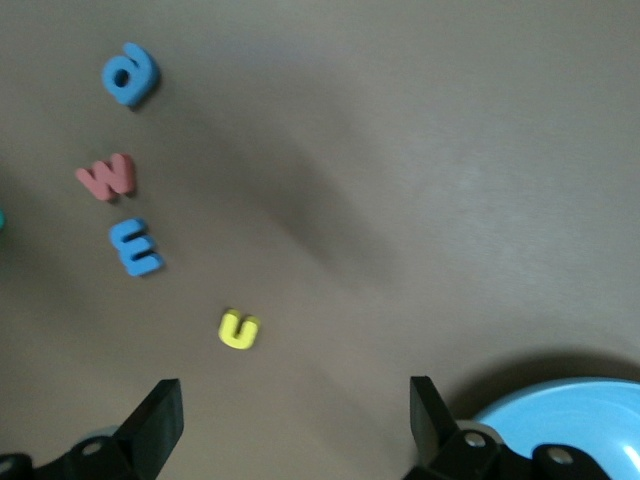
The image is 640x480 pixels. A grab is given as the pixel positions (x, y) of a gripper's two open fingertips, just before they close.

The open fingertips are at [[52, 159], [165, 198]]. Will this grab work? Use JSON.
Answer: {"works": true}

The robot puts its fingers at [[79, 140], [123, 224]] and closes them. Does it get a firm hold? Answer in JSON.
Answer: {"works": false, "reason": "blocked"}

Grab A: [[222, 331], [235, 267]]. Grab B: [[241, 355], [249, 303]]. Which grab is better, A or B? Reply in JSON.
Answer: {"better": "B", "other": "finger_hits_object"}

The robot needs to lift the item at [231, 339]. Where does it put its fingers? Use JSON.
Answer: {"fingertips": [[237, 298], [241, 356]]}

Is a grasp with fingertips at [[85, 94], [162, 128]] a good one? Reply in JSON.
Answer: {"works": false, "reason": "slips"}

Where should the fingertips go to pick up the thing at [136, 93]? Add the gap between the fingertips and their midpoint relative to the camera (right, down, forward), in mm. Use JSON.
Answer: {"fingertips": [[107, 42], [159, 106]], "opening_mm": 47, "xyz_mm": [-115, -102, 235]}

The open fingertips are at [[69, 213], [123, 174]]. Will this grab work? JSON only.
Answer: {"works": false, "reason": "misses"}

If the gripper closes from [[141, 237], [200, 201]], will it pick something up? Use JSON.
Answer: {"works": false, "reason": "finger_hits_object"}

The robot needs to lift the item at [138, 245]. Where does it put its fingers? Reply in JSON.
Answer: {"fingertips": [[110, 257], [165, 234]]}

